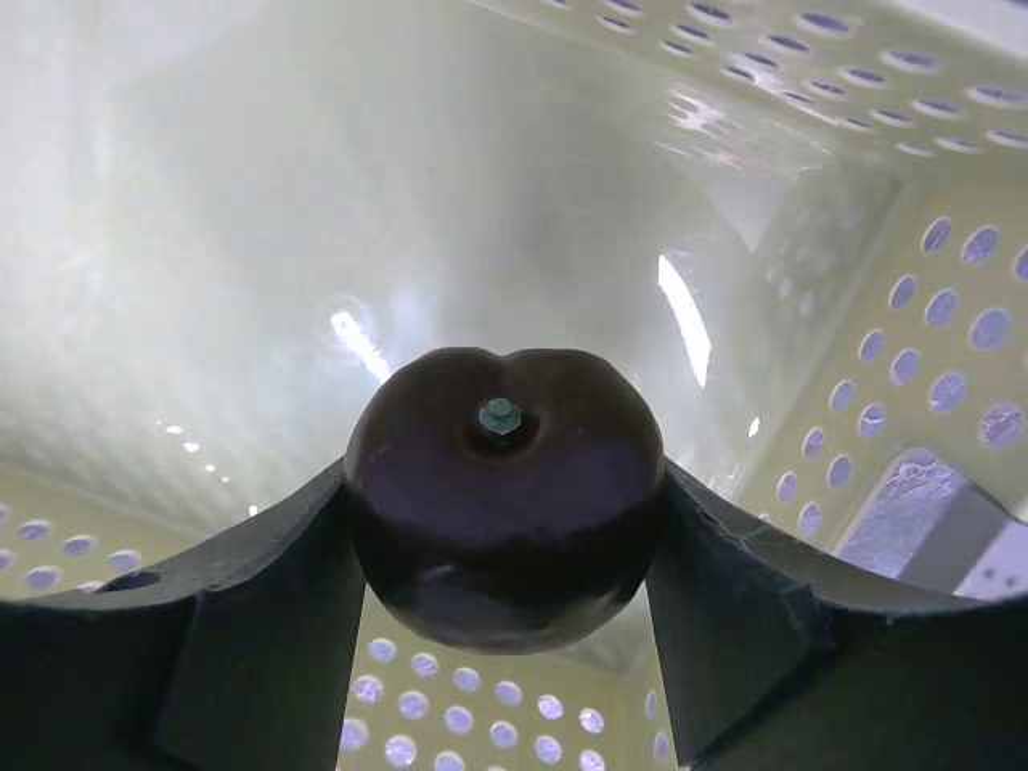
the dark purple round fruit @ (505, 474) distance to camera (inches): 4.0
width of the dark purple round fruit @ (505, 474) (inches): 2.1
